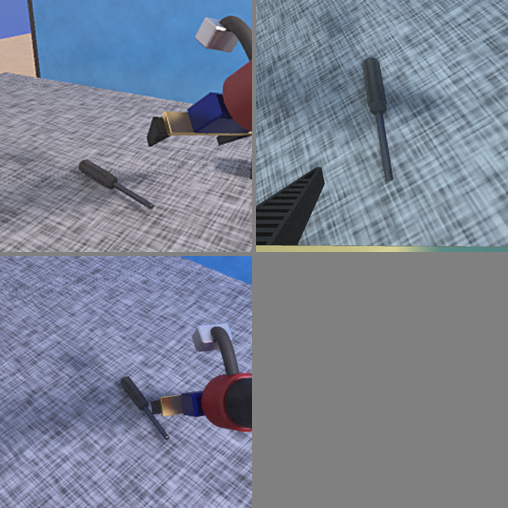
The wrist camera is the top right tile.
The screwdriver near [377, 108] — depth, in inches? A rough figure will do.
8
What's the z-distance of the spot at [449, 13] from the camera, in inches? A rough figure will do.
10
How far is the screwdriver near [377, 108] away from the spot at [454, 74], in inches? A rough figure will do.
4
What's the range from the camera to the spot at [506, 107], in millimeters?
185
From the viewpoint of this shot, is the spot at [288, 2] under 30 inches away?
Yes
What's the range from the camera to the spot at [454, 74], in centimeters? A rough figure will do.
22
